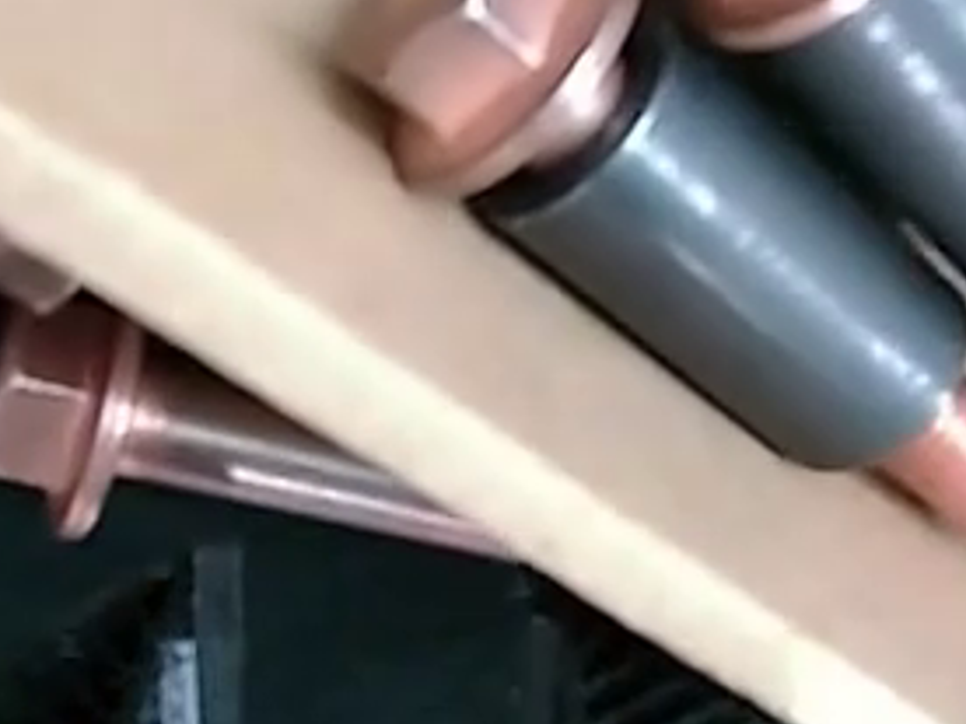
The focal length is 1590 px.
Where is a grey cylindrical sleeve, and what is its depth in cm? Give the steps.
Position in the image: (698, 229)
Endpoints: (664, 358), (829, 176)
Size in pixels = sqrt((829 - 664)^2 + (358 - 176)^2) = 246 px
Actual size ≈ 1.8 cm
Distance = focal length * actual size / size in pixels = 1590 * 1.8 / 246 = 11.6 cm
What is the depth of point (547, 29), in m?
0.106
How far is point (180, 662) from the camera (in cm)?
11.8
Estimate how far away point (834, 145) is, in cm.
11.7
